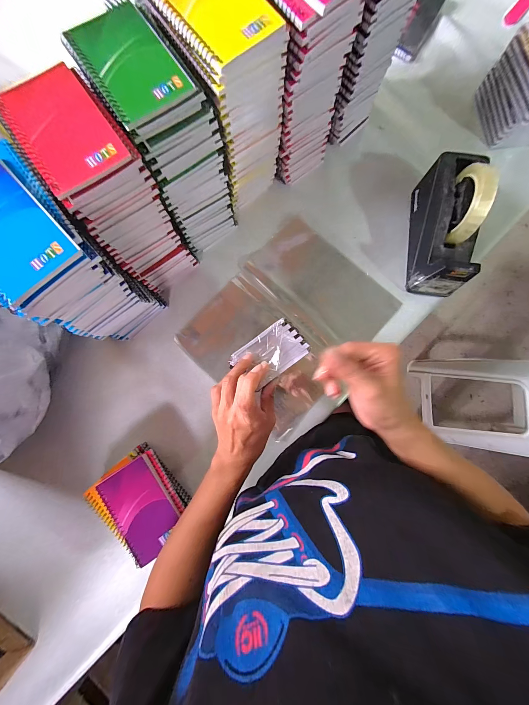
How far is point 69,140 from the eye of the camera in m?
0.26

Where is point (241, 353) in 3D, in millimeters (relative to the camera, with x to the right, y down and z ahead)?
(-29, 0, 325)

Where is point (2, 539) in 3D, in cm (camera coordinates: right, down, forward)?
(-40.9, 29.0, 40.8)

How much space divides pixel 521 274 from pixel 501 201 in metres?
1.07

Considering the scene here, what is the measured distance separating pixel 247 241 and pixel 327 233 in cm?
14.6

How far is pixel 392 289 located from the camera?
1.536ft

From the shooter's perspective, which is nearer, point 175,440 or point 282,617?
point 282,617

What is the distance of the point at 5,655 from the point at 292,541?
1.551 ft

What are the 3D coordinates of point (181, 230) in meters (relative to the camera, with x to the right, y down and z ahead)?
(-0.127, -0.185, 0.398)

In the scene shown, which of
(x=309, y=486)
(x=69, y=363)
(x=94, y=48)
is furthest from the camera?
(x=69, y=363)

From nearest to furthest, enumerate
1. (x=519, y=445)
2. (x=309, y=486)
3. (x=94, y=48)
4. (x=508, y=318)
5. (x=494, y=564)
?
(x=494, y=564) < (x=309, y=486) < (x=94, y=48) < (x=519, y=445) < (x=508, y=318)

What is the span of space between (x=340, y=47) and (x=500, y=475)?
1.54 metres

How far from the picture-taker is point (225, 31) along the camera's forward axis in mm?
250

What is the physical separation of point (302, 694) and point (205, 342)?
39.7 cm

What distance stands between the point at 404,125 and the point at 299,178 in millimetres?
231

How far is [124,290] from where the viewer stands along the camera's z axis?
33.1 centimetres

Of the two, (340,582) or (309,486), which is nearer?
(340,582)

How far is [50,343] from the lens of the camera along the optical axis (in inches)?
15.45

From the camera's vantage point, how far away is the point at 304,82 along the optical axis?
0.32 meters

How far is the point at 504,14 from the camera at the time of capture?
1.708ft

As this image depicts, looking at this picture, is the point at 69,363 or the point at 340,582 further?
the point at 69,363

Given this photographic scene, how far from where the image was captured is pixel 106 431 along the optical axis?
0.43 meters

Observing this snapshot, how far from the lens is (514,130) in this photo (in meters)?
0.45
